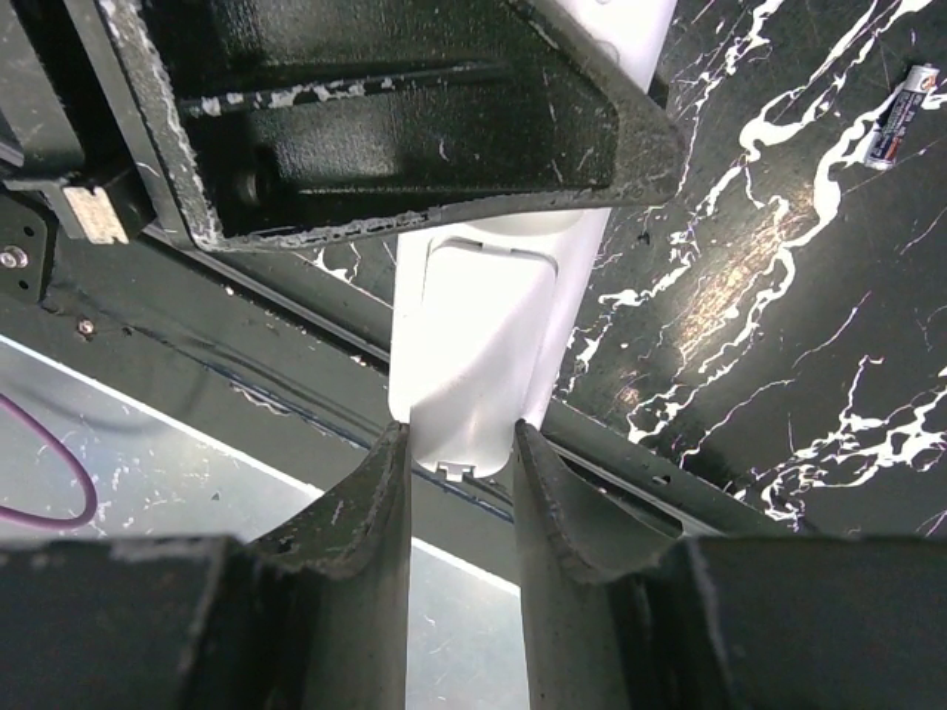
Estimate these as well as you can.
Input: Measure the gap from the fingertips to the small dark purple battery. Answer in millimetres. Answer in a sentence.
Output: The small dark purple battery is located 250 mm from the end effector's fingertips.
